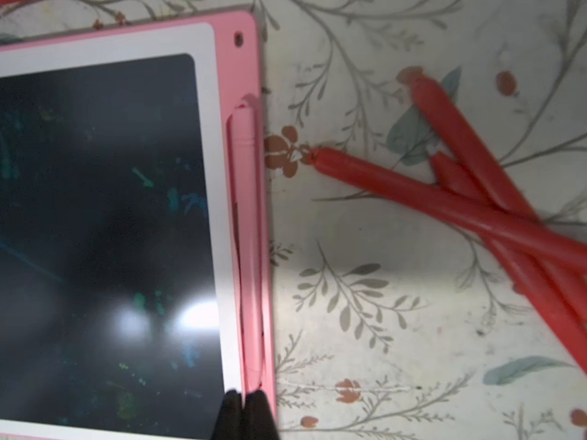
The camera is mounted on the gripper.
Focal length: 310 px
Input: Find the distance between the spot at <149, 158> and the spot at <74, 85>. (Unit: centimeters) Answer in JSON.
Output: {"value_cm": 4.1}
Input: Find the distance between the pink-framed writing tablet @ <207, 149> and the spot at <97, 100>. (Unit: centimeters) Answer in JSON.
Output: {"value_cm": 4.9}
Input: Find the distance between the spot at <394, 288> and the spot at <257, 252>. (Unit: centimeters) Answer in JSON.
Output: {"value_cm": 5.8}
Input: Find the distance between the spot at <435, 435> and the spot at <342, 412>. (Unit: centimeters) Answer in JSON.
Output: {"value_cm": 4.1}
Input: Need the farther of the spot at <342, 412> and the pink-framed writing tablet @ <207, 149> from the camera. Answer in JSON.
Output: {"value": "spot at <342, 412>"}
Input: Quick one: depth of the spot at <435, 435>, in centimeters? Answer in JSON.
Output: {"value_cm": 14.9}
